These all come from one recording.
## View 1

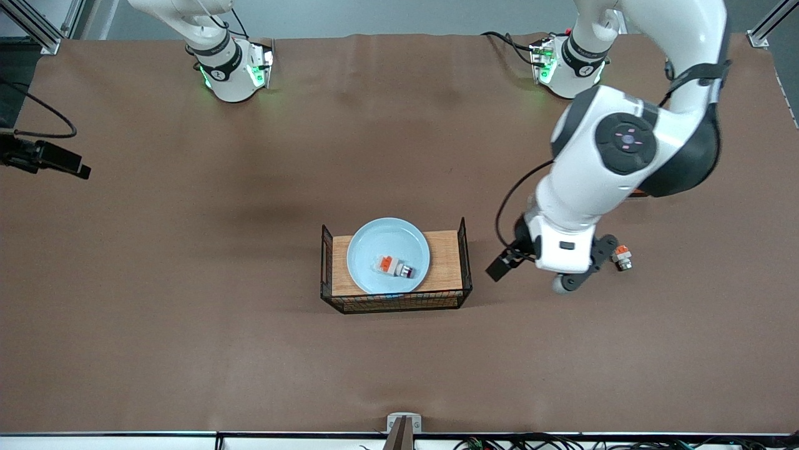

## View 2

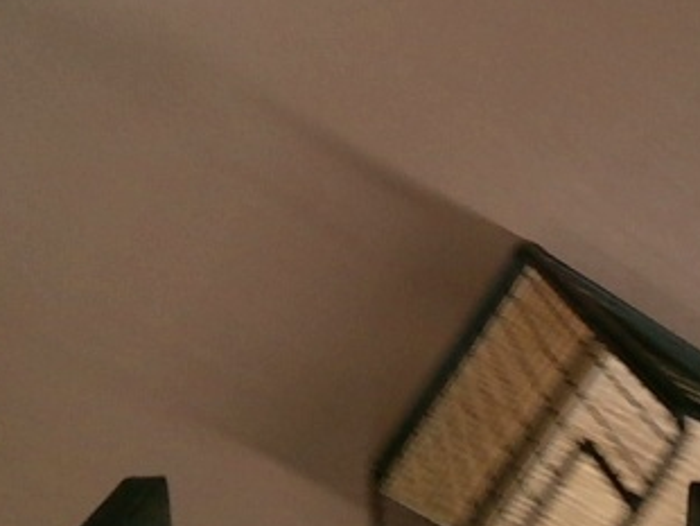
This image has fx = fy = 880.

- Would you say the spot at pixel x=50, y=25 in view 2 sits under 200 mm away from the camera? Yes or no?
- no
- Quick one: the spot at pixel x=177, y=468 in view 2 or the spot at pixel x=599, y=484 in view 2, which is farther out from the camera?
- the spot at pixel x=177, y=468 in view 2
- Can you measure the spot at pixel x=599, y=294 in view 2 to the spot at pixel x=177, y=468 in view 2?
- 250 mm
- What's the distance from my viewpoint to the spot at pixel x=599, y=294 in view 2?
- 467 mm
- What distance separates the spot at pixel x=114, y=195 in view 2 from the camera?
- 474 mm
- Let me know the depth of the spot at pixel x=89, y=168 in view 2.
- 472 mm
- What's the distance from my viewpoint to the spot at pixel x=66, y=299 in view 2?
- 487 mm
